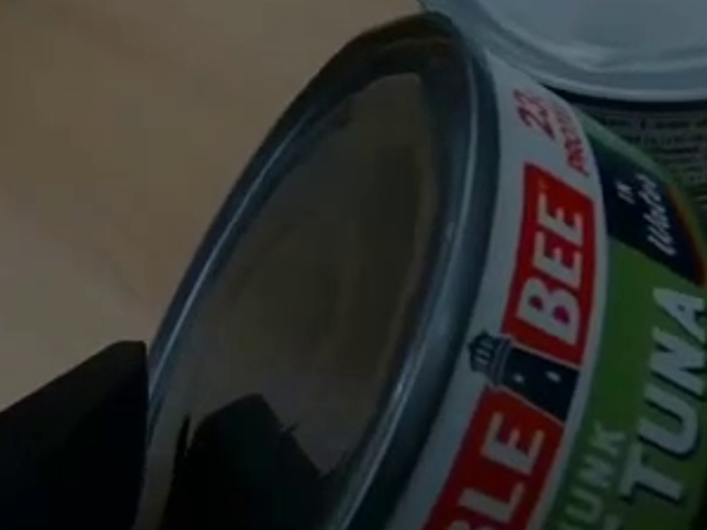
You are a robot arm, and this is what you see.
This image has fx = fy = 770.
**Question:** Now find how far the tilted tuna tin at pixel 500,375 is from the spot at pixel 466,325. I need it in millimeters. Tell me briefly.
**Answer:** approx 5 millimetres

**Question:** the depth at the spot at pixel 608,181 in millimeters? Tell me briefly.
**Answer:** I'd estimate 80 millimetres.

**Question:** Which is the more faraway one, the tilted tuna tin at pixel 500,375 or the spot at pixel 526,57? Tell me briefly.
**Answer:** The spot at pixel 526,57 is the farther one.

**Question:** Which object lies further away from the lens, the spot at pixel 466,325 or the spot at pixel 114,3? Tell me briefly.
**Answer:** It's the spot at pixel 114,3.

**Question:** Of the spot at pixel 10,446 and the spot at pixel 140,211, which is a longer way from the camera? Tell me briefly.
**Answer:** The spot at pixel 140,211 is the farther one.

**Question:** Please tell me the depth of the spot at pixel 568,1 as seen from the camera. I need it in millimeters. Tell me briefly.
**Answer:** The depth is 126 millimetres.

